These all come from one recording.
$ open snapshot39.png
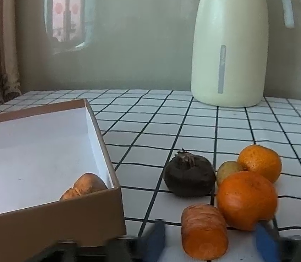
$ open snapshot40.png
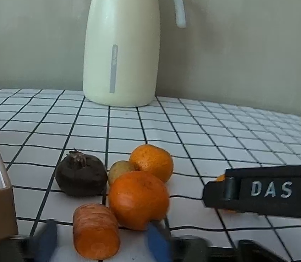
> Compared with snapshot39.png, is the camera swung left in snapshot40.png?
no
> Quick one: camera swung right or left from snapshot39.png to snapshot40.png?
right
